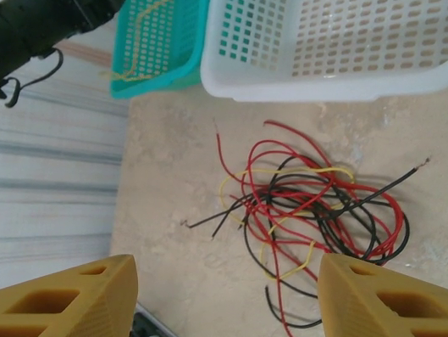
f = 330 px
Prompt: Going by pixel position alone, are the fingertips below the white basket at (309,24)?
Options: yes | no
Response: yes

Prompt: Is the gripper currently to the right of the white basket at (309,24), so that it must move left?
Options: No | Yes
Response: No

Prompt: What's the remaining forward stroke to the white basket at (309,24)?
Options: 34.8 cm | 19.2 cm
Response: 34.8 cm

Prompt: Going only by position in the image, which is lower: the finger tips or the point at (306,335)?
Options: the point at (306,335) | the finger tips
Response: the point at (306,335)

